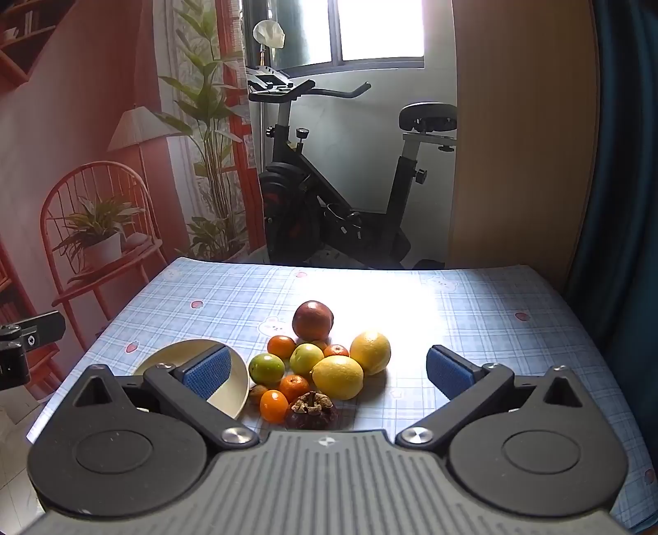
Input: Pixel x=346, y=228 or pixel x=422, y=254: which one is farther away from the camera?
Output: pixel x=422, y=254
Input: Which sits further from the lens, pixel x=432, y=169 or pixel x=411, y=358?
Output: pixel x=432, y=169
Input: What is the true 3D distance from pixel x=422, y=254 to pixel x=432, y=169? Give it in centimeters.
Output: 40
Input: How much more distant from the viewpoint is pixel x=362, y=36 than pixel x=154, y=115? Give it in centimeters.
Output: 39
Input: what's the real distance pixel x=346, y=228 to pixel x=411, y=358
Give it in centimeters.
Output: 81
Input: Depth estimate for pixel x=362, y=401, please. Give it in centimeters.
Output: 37
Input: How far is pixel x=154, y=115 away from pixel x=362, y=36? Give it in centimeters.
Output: 106
